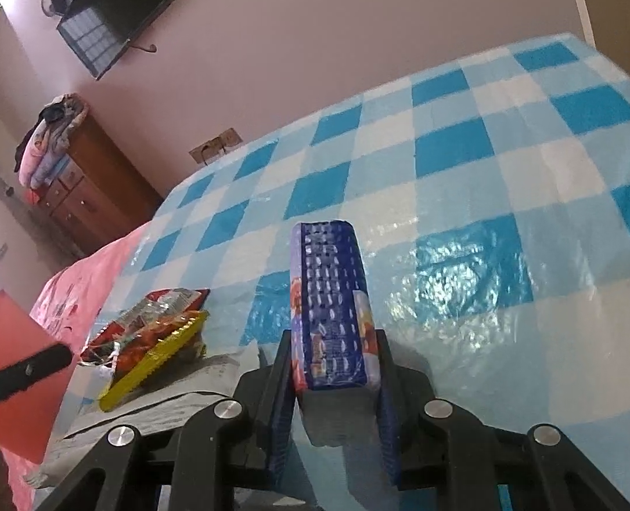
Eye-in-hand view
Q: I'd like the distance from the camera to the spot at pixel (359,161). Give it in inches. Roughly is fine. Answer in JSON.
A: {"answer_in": 11}
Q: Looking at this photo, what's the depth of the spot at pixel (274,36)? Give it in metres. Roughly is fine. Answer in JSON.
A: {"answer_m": 1.24}
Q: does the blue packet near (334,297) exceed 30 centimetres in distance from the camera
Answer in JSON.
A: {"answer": false}
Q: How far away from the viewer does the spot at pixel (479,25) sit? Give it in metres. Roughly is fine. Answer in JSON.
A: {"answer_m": 0.99}
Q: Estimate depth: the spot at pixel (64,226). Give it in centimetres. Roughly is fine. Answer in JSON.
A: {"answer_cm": 225}
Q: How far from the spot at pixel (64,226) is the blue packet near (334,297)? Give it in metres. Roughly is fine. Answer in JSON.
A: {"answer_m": 2.89}
